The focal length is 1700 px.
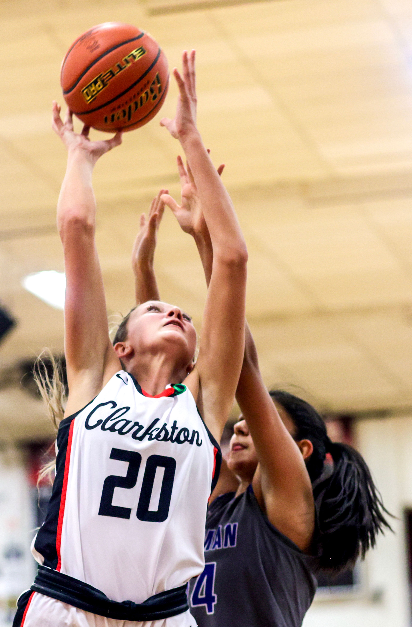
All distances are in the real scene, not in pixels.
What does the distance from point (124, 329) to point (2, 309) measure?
7.48 metres

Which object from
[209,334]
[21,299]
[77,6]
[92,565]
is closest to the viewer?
[92,565]

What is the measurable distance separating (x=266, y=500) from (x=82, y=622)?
1.36 m

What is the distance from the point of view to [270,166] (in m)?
9.52

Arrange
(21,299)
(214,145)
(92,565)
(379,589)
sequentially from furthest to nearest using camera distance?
1. (379,589)
2. (21,299)
3. (214,145)
4. (92,565)

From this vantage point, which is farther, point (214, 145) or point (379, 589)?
point (379, 589)

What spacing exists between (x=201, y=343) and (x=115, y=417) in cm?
54

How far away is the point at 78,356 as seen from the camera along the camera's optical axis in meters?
3.99

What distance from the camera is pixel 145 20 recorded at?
7.21 m

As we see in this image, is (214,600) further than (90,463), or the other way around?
(214,600)

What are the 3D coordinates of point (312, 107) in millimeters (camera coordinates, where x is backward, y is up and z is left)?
(-8281, 1005, -520)

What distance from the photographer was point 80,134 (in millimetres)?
4586

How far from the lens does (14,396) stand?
1786 centimetres

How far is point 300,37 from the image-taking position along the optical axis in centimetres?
732

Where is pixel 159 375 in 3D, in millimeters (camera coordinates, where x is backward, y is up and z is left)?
(-4234, -155, 116)

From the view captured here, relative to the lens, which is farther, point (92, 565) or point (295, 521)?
point (295, 521)

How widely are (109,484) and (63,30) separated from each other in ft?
13.1

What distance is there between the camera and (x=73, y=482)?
3.67 m

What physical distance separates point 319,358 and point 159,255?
5.19 meters

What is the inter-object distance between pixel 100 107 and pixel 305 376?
13.2 m

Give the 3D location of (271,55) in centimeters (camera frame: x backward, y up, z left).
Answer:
(-759, 115, -29)

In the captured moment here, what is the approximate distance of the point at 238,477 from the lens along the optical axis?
5.53 meters

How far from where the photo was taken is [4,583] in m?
19.9
